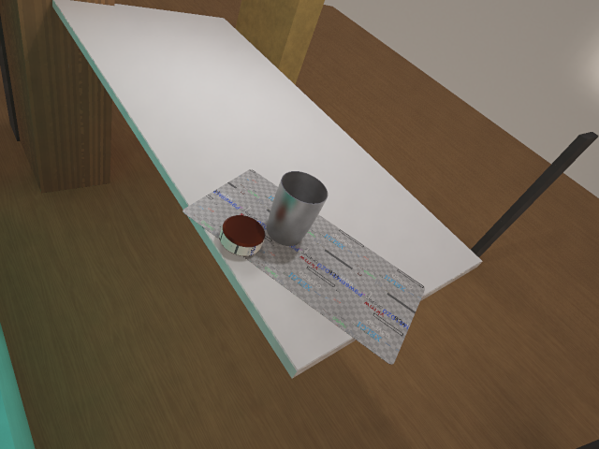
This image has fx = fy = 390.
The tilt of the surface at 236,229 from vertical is 90°.
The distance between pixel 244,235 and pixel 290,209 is 0.101 m.
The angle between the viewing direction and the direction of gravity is 50°.
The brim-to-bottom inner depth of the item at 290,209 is 0.126 m.
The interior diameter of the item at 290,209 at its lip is 0.094 m.
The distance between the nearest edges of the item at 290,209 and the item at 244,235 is 0.021 m.
